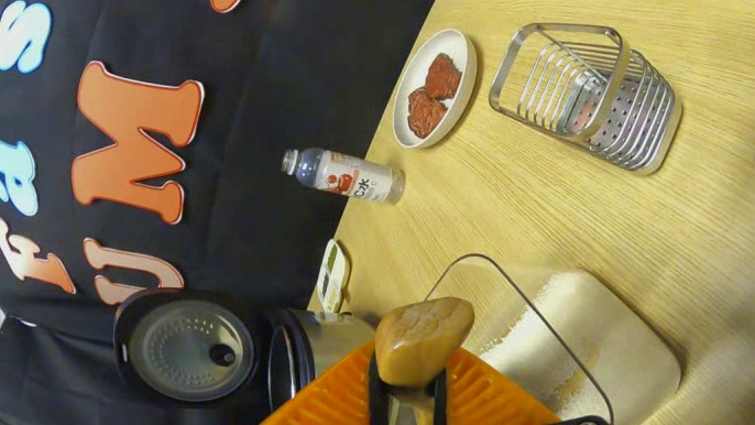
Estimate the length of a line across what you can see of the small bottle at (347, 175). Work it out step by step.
Actual size ≈ 19.3 cm
Edges: (281, 159), (403, 190)
Size in pixels = √((403 − 281)² + (190 − 159)²) = 126 px
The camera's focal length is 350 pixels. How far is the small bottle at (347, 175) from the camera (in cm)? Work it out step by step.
Distance = focal length × actual size ÷ size in pixels = 350 × 19.3 ÷ 126 = 53.6 cm
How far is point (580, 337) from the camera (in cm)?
20.8
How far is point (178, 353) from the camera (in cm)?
36.3
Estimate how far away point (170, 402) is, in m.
0.321
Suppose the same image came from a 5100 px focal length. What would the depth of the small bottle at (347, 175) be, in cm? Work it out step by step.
Distance = focal length × actual size ÷ size in pixels = 5100 × 19.3 ÷ 126 = 781.2 cm
